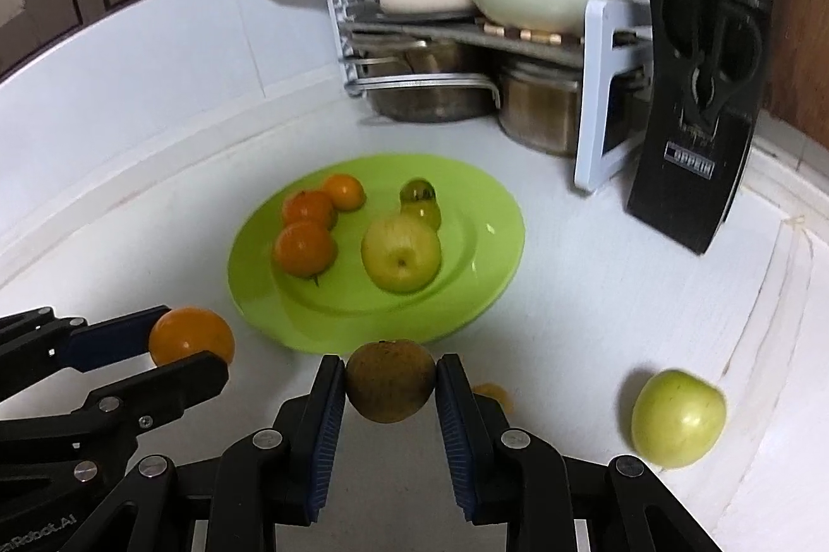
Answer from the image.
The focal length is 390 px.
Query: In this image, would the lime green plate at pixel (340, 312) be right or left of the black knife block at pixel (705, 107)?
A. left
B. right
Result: A. left
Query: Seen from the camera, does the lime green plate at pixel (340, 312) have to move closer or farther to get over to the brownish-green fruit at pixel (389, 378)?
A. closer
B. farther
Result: A. closer
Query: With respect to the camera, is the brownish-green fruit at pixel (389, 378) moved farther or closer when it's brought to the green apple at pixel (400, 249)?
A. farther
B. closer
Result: A. farther
